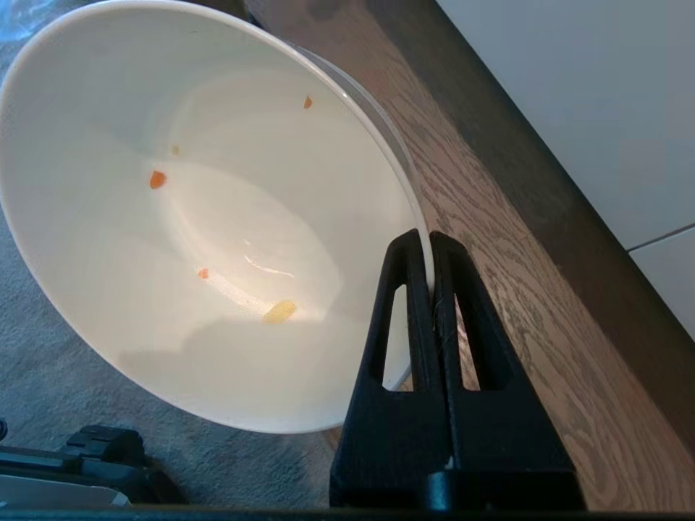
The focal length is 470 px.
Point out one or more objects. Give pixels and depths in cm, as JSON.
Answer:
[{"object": "white dish", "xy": [200, 210], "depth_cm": 19.3}]

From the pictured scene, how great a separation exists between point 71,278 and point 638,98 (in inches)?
19.05

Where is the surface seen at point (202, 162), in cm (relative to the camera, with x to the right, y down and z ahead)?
(-5.5, -3.7, 18.3)

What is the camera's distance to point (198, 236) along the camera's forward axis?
0.645 feet

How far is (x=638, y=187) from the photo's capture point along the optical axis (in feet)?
1.617

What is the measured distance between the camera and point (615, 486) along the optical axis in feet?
2.063

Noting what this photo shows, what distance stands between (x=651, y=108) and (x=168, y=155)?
17.31 inches

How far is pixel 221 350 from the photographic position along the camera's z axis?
0.196m

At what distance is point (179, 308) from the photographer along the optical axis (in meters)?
0.195

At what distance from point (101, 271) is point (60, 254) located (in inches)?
0.56

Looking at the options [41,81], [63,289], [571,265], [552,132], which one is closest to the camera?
[41,81]

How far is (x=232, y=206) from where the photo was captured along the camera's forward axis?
0.192m

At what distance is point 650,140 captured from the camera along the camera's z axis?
438 mm

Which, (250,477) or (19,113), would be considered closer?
(19,113)

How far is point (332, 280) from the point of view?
0.193 m

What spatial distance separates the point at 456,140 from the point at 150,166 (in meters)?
0.627

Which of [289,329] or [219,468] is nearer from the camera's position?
[289,329]

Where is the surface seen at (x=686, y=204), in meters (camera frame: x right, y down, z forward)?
(0.345, -0.057, 0.442)
